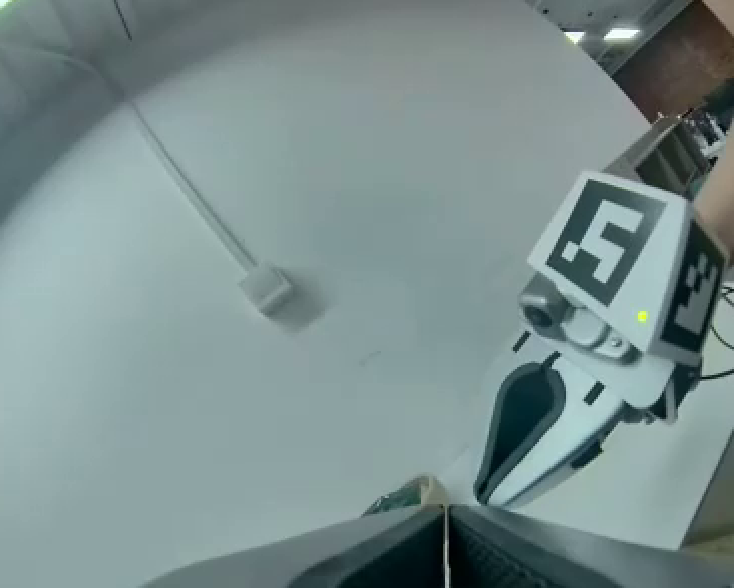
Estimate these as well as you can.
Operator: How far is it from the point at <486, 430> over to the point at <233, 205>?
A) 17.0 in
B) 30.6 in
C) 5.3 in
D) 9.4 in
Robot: B) 30.6 in
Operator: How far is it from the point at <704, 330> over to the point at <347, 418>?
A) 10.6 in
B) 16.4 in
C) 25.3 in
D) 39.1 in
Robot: C) 25.3 in
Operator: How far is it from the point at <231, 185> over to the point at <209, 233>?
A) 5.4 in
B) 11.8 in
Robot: A) 5.4 in
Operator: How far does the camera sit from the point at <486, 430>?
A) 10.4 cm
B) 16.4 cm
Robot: B) 16.4 cm
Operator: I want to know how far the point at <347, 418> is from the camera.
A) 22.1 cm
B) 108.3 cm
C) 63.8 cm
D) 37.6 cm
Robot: C) 63.8 cm
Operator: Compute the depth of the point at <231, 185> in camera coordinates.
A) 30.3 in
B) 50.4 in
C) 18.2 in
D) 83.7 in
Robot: A) 30.3 in
